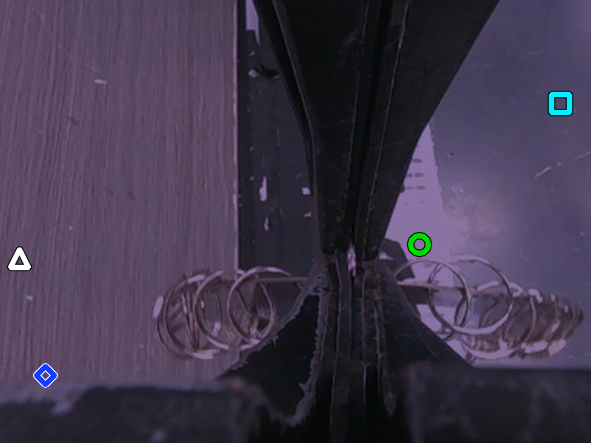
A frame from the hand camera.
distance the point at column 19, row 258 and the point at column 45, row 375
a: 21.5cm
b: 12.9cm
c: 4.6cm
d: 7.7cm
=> d: 7.7cm
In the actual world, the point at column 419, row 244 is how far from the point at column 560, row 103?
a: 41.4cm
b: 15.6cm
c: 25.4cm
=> b: 15.6cm
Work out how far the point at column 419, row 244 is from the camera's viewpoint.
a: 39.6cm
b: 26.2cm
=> a: 39.6cm
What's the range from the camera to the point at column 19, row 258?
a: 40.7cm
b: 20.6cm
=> a: 40.7cm
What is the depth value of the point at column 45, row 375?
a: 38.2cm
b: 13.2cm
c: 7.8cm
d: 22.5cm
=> a: 38.2cm
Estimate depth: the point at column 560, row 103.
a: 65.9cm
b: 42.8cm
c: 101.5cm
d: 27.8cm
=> b: 42.8cm
